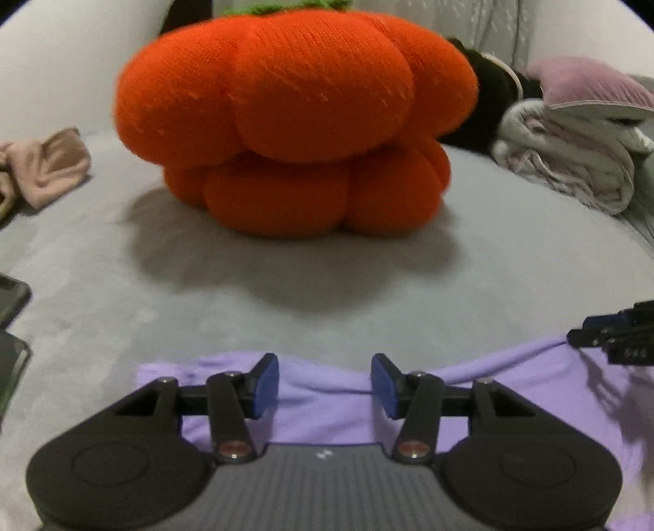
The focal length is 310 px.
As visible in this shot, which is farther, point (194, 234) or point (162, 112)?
point (194, 234)

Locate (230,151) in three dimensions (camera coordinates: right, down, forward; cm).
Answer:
(-7.0, -10.0, 20.3)

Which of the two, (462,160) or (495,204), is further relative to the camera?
(462,160)

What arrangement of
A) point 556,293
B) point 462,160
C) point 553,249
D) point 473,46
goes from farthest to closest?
1. point 473,46
2. point 462,160
3. point 553,249
4. point 556,293

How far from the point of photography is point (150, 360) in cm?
16.8

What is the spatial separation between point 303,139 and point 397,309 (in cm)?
14.2

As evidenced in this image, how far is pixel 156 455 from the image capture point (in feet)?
0.17

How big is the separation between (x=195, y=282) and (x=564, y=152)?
0.96 m

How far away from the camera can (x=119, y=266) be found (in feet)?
0.77

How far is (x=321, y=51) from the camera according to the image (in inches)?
5.50

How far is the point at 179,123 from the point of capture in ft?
0.53

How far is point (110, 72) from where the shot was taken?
123.3cm

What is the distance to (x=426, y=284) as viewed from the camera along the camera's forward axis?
10.25 inches

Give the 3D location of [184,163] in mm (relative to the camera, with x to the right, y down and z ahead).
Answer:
(-109, -96, 206)

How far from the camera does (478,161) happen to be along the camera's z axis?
715 millimetres

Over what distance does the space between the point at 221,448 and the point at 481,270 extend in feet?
0.98

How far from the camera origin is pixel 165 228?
28.8cm

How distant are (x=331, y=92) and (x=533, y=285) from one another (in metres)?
0.28

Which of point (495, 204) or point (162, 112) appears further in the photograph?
point (495, 204)

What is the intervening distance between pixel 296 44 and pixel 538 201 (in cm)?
63.1

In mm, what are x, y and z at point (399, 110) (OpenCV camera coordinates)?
(50, -117, 173)

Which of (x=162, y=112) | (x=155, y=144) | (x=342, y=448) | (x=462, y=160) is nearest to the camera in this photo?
(x=342, y=448)

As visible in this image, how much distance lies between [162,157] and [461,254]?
0.30 meters
